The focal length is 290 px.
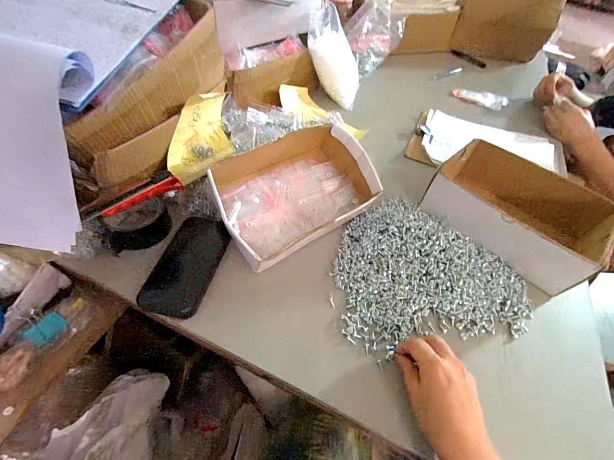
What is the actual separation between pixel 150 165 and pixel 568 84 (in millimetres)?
1092

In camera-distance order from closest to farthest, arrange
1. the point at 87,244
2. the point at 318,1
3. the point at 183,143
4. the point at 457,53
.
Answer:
the point at 87,244, the point at 183,143, the point at 318,1, the point at 457,53

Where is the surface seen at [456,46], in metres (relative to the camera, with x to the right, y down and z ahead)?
(0.544, -0.669, 1.068)

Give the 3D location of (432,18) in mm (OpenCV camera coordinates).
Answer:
(430, -724, 1001)

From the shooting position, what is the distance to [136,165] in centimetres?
46.2

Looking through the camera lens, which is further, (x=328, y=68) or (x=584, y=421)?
(x=328, y=68)

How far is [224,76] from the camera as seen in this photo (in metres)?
0.572

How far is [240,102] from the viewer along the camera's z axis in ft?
2.101

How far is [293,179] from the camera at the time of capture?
1.671 feet

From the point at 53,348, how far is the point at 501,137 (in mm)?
974

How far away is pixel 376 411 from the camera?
33.5cm

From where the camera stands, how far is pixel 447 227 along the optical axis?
48.5 centimetres

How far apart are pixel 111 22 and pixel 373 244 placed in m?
0.503

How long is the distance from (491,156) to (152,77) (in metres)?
0.608

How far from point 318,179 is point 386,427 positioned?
36.9 centimetres

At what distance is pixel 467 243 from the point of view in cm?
46.3

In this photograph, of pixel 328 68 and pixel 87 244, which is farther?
pixel 328 68

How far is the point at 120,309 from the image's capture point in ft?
1.578

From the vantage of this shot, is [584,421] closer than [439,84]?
Yes

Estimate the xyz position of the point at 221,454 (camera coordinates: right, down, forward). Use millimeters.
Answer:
(-168, 444, 578)

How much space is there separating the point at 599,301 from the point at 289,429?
2.066 meters

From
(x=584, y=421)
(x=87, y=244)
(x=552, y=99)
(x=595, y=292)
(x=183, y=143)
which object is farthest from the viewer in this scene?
(x=595, y=292)

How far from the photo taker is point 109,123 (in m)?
0.386
